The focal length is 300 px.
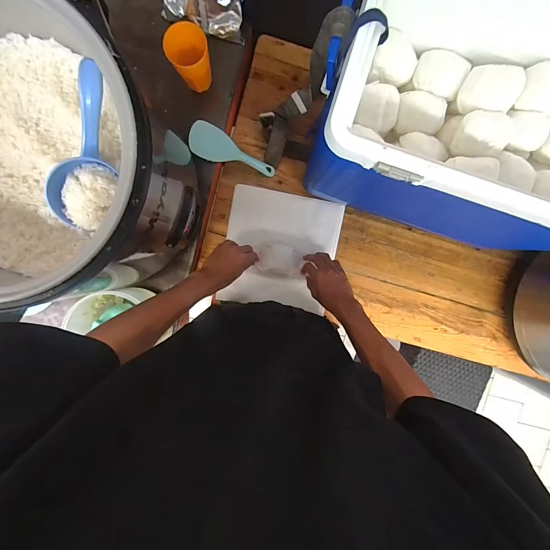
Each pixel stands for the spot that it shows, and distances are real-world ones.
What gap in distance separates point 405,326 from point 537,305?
0.263m

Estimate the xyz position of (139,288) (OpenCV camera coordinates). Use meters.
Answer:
(-0.268, 0.027, 0.598)

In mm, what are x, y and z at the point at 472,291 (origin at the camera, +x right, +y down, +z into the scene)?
(479, 41, 730)

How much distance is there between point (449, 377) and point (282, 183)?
0.849 metres

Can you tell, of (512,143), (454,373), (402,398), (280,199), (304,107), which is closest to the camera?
(402,398)

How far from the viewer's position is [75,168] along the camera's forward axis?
1.298 ft

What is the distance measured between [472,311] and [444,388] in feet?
1.340

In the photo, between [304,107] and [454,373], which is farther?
[454,373]

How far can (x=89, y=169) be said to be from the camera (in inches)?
15.48

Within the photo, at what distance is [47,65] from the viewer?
41.0 cm

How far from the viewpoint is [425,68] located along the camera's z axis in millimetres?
522

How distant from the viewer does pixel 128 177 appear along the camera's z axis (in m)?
0.328

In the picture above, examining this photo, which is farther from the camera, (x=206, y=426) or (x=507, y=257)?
(x=507, y=257)

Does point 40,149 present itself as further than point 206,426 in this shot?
No

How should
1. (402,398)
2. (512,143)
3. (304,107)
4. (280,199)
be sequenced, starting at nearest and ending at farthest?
(402,398), (512,143), (304,107), (280,199)

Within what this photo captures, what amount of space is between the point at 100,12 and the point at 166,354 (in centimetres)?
48.1

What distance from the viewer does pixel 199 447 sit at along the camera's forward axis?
0.533 meters

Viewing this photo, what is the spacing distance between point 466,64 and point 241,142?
439 mm

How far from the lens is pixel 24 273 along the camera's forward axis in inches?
16.97

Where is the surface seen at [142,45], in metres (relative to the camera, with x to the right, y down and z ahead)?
(-0.263, -0.454, 0.594)

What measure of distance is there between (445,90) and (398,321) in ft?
1.587

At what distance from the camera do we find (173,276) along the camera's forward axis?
0.658 metres

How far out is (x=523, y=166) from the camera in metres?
0.493
